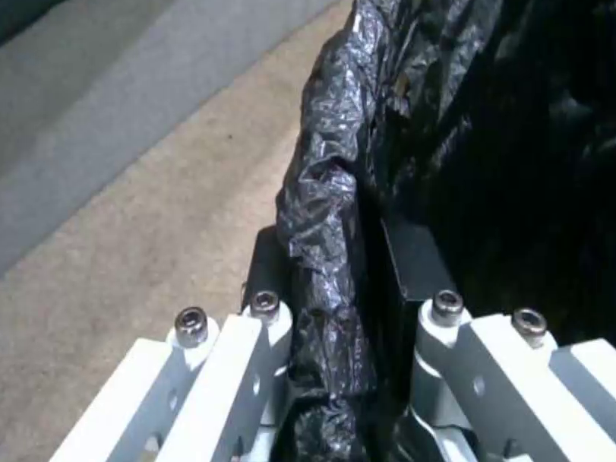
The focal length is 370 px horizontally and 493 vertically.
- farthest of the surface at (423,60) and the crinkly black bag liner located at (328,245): surface at (423,60)
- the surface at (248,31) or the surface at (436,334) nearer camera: surface at (436,334)
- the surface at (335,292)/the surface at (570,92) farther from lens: surface at (570,92)
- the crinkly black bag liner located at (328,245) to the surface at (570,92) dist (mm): 136
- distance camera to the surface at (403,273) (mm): 100
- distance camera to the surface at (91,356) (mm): 342
